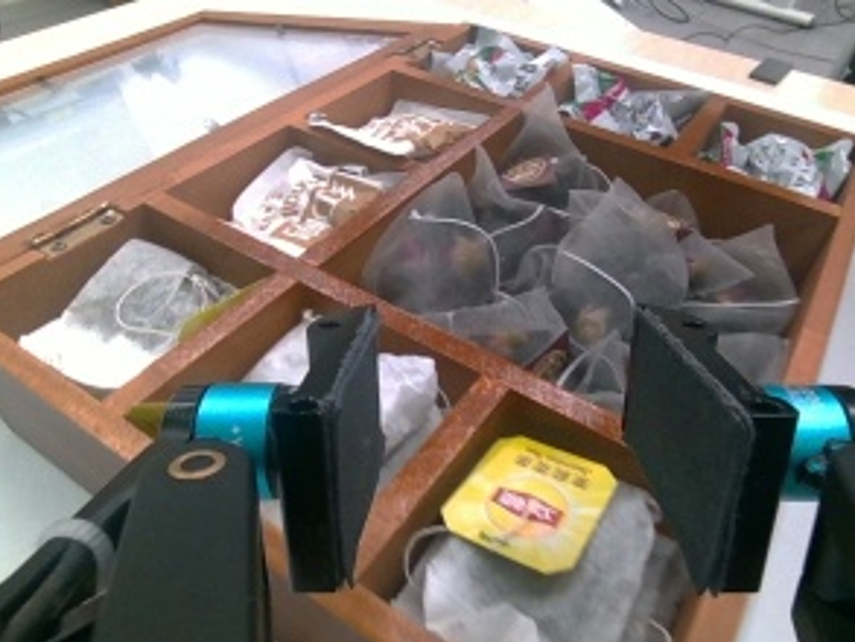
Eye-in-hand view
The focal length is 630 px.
### If this photo were turned upside down, which would then appear higher in it: the yellow tag seen at (529, 503) or the brass hinge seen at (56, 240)?
(1) the yellow tag
(2) the brass hinge
1

### If the arm is centered on the brass hinge and needs to be centered on the yellow tag seen at (529, 503), does it move left or right in the camera view?
(1) right
(2) left
1

### Once the picture is given a quarter turn to the left, is the brass hinge positioned lower or higher than the yellow tag seen at (529, 503)?
(1) lower
(2) higher
1

### If y grows downward from the top of the photo, does the yellow tag seen at (529, 503) have a bigger y than the brass hinge?
(1) no
(2) yes
2

